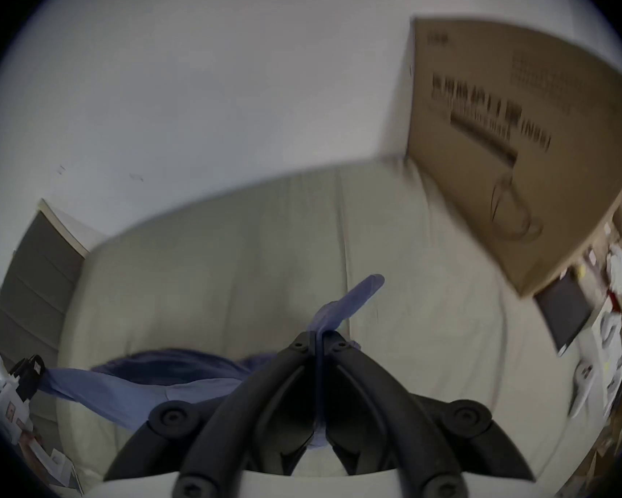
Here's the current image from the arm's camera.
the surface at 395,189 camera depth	50.3cm
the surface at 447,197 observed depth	46.5cm
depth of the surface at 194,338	32.2cm
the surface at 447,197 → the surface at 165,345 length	74.8cm
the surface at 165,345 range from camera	31.5cm
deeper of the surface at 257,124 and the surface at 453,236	The surface at 257,124
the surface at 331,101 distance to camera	48.0cm
